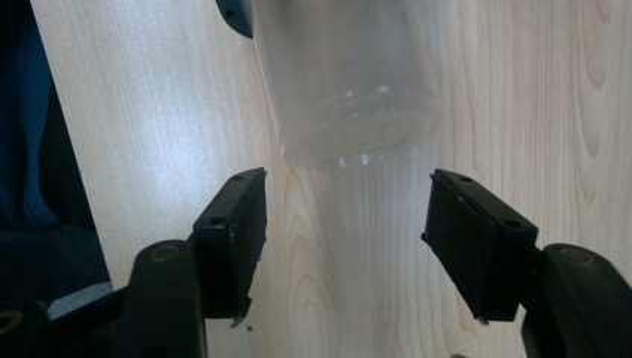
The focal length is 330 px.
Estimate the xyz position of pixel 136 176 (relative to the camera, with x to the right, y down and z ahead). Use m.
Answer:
(-0.111, -0.001, 0.200)

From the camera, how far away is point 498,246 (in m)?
0.070

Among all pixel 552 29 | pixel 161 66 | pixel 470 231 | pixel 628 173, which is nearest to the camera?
pixel 470 231

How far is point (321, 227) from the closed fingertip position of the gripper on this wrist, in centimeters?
11.3

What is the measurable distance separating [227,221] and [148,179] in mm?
156

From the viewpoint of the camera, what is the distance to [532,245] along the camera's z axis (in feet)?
0.227

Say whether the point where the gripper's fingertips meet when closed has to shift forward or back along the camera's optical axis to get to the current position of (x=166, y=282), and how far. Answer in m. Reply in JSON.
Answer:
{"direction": "back", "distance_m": 0.054}

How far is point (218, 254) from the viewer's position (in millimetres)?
71

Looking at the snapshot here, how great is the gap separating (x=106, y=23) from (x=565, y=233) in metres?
0.345

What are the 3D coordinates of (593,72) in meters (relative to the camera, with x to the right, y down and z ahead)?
(0.195, -0.074, 0.225)

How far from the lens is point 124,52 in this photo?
7.27 inches

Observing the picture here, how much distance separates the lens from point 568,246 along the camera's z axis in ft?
0.224

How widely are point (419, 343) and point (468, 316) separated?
0.146ft

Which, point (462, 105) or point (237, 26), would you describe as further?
point (462, 105)

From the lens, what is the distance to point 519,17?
21.0 cm

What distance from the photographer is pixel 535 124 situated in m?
0.227

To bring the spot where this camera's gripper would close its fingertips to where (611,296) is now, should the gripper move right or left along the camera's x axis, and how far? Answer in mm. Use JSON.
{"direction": "right", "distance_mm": 42}

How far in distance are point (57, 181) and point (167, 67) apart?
0.148 m

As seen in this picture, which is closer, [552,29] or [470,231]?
[470,231]

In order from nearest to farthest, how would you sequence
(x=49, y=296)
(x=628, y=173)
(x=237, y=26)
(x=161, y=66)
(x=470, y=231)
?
1. (x=470, y=231)
2. (x=237, y=26)
3. (x=161, y=66)
4. (x=628, y=173)
5. (x=49, y=296)

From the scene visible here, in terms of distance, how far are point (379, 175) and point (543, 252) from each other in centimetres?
15.3

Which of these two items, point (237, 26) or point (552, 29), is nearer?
point (237, 26)

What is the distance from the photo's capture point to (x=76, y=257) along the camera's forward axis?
14.01 inches

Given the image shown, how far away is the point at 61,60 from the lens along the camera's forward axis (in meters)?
0.182

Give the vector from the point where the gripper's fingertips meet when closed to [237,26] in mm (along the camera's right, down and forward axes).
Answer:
(-37, -61, 4)

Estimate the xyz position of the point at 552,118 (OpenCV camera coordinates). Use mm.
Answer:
(168, -43, 228)

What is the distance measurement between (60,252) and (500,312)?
1.370ft
